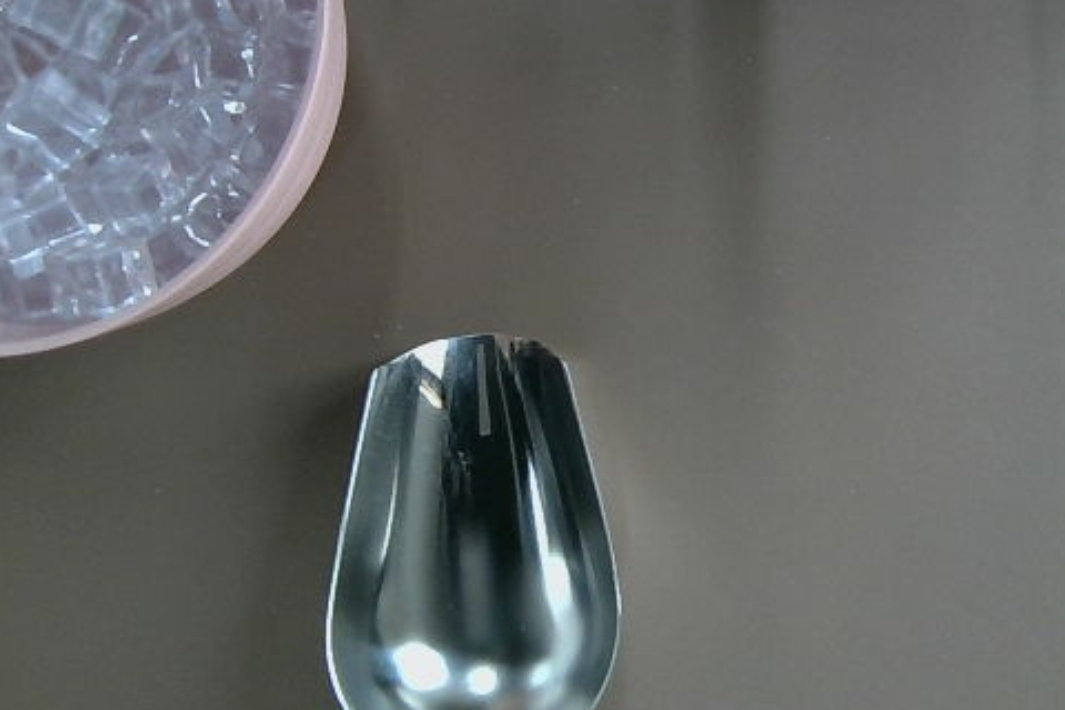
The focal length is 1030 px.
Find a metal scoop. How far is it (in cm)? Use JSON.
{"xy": [475, 600], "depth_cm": 34.8}
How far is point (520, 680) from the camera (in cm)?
34.6
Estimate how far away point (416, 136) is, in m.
0.385
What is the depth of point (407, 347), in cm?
38.1
